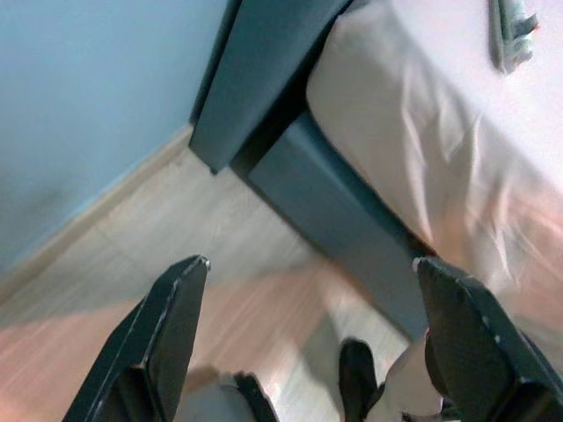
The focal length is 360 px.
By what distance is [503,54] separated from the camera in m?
0.365

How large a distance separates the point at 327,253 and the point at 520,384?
2.144ft

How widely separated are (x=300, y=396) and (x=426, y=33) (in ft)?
1.980

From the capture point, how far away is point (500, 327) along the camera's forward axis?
2.90 inches

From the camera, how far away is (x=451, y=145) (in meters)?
0.368

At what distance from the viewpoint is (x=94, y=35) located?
25.8cm

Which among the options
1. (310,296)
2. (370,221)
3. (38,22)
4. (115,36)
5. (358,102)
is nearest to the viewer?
(38,22)

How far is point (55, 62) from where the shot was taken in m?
0.247

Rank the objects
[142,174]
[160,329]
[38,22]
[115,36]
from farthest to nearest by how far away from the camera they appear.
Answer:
1. [142,174]
2. [115,36]
3. [38,22]
4. [160,329]

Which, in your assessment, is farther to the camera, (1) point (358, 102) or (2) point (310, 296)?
(2) point (310, 296)

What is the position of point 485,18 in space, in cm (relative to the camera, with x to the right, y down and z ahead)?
(21.4, -20.6, 37.7)

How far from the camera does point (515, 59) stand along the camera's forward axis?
0.357 metres

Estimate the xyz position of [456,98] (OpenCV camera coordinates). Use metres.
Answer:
(0.168, -0.109, 0.345)

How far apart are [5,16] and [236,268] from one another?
530 mm

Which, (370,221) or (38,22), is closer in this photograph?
(38,22)

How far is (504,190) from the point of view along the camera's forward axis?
35.8cm

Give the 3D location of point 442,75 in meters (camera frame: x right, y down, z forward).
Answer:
(0.153, -0.132, 0.343)

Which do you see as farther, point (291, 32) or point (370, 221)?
point (370, 221)

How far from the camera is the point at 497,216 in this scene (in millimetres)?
374

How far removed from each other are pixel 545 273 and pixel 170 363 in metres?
0.441

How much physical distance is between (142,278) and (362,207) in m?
0.387

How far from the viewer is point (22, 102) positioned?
0.822 ft

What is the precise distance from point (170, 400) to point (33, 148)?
310 millimetres
